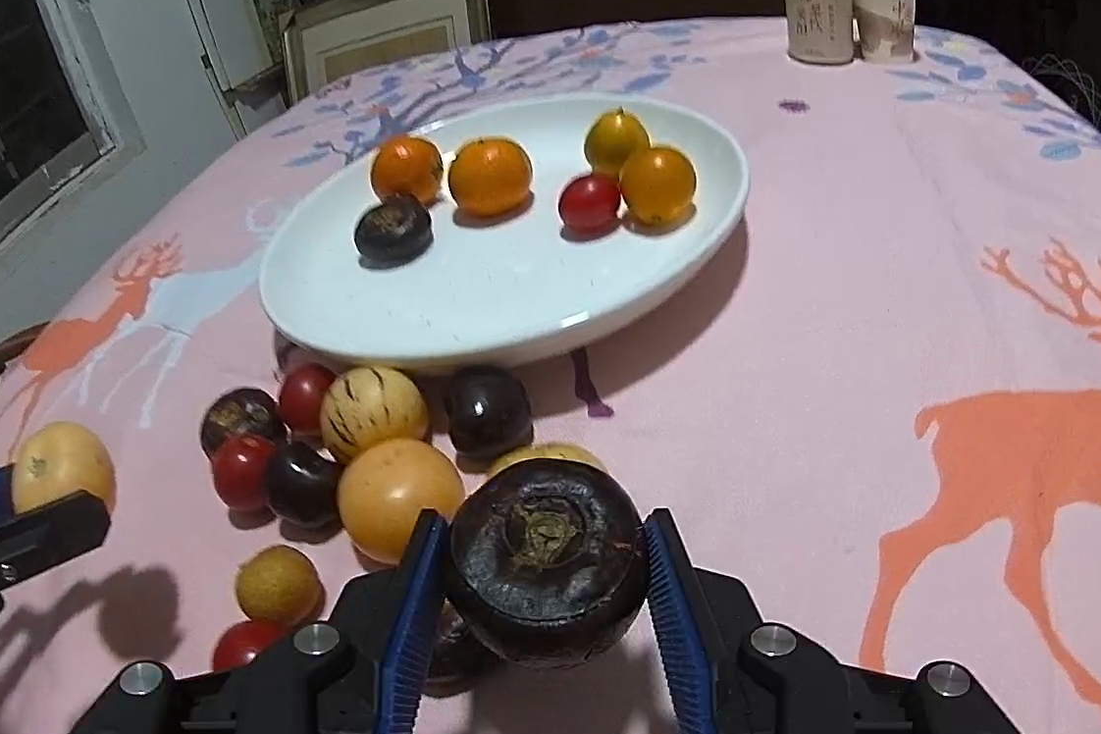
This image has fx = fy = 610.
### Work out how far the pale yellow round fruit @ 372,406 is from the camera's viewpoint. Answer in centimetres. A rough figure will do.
20 cm, roughly.

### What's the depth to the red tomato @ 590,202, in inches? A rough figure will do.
Depth: 11 in.

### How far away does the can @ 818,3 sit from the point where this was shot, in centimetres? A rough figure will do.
Roughly 43 cm.

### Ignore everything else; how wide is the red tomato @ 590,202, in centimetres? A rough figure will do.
About 3 cm, judging by the image.

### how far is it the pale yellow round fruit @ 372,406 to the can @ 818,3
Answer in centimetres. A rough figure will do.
51 cm or so.

